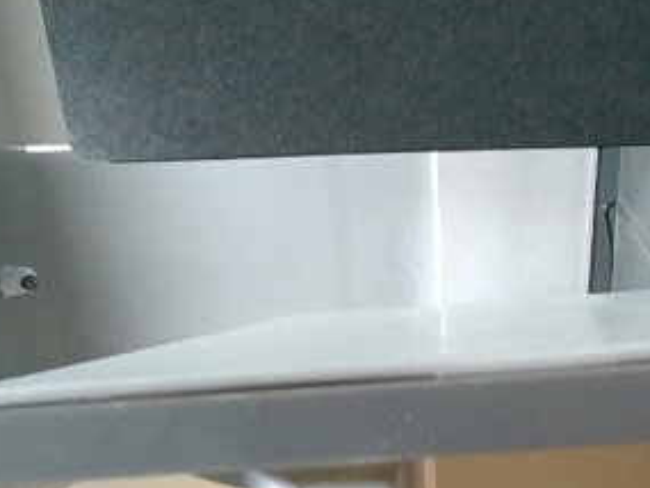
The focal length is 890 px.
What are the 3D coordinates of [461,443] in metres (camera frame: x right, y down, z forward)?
(0.018, 0.027, 0.115)

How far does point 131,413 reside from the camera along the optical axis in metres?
0.120

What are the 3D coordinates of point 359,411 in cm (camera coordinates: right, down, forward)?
(0.5, 2.2, 11.7)

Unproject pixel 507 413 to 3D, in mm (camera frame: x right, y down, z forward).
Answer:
(24, 23, 114)

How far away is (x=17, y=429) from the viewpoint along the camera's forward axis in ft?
0.400

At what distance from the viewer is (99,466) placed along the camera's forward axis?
12.1 centimetres

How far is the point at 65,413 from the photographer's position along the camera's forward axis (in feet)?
0.398

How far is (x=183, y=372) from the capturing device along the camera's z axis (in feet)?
0.429

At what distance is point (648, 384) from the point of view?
0.113 metres

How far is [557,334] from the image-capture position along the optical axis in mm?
167

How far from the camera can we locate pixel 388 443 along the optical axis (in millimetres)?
116

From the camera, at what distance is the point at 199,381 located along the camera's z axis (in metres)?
0.121
